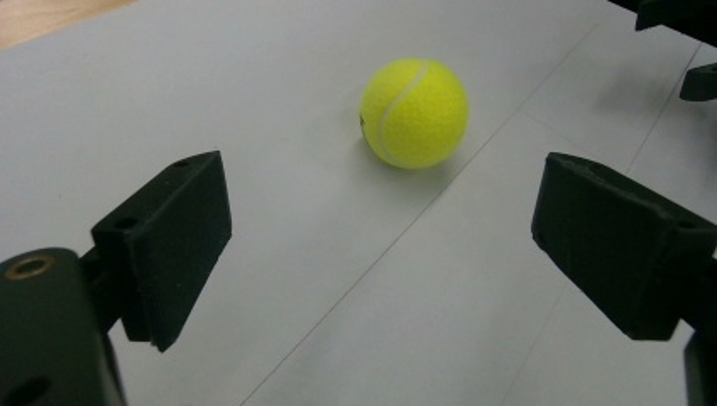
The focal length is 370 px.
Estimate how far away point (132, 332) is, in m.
0.071
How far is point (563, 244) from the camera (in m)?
0.089
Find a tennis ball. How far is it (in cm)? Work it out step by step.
Location: (415, 100)
Edge pixels: (414, 60), (414, 168)
Apparent size = 168 - 60 = 108 px
True size ≈ 6.1 cm
Depth = focal length · true size / apparent size = 370 · 6.1 / 108 = 20.9 cm
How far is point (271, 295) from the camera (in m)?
0.190
